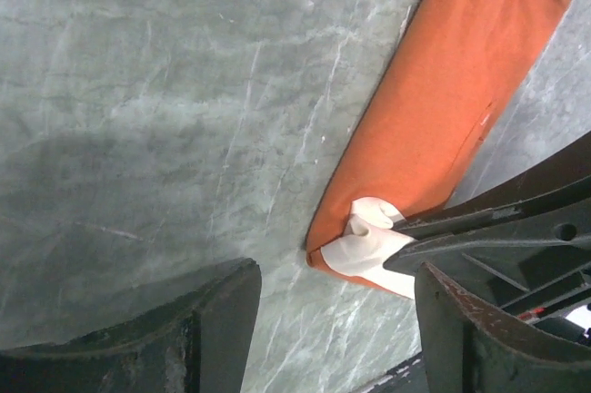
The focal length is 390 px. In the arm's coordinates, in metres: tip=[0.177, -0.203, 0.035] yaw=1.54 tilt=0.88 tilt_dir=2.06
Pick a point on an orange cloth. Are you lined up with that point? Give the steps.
Orange cloth: pixel (474, 41)
Going straight down, the gripper lands at: (292, 240)
Error right in the image ≈ 0.099 m
Error up in the image ≈ 0.074 m
Image right, in the arm's axes = (cos(yaw), sin(yaw)) = (cos(1.54), sin(1.54)) = (0.031, 1.000)
Image up, in the arm's axes = (-sin(yaw), cos(yaw)) = (-1.000, 0.031)
Move = error right × image right + error up × image up = 0.099 × (0.031, 1.000) + 0.074 × (-1.000, 0.031) = (-0.071, 0.101) m
Target = tip + move = (0.177, -0.203) + (-0.071, 0.101) = (0.106, -0.102) m
Length of the move = √((-0.071)² + 0.101²) = 0.123 m
Lined up (within 0.02 m)? 0.123 ≥ 0.02, so no
